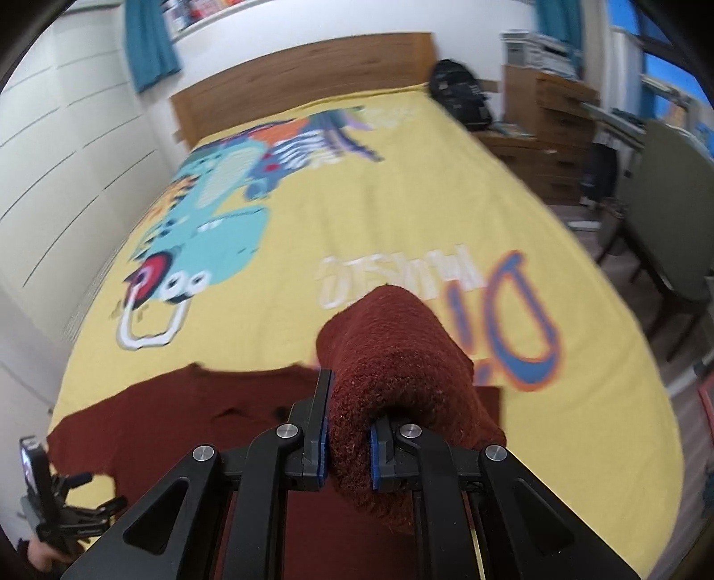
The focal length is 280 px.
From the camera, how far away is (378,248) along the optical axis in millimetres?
498

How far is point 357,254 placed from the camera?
0.49 metres

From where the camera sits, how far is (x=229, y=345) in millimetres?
409

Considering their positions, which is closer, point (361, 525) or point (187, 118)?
point (361, 525)

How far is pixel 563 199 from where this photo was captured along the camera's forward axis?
128.8 centimetres

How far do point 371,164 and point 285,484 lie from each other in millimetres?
840

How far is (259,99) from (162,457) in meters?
1.65

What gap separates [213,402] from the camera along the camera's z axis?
0.34 metres

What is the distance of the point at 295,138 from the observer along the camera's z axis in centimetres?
100.4

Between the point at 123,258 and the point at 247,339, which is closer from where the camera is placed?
the point at 247,339

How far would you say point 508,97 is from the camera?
1124 millimetres

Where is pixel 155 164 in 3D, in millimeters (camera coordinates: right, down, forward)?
(-1312, -936, 1308)

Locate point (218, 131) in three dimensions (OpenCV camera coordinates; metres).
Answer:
(-0.801, -1.041, 1.271)

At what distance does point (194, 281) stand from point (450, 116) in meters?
1.26

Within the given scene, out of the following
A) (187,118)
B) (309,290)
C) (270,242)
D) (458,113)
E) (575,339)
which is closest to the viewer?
(575,339)

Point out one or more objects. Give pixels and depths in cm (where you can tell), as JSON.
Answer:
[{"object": "black backpack", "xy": [459, 89], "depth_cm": 100.5}, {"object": "yellow bed", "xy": [401, 214], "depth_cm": 56.4}, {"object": "wooden headboard", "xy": [303, 67]}, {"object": "raised sleeve", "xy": [393, 357]}]

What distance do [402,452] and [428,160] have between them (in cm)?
84.8

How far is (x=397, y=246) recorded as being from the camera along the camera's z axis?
1.638 feet
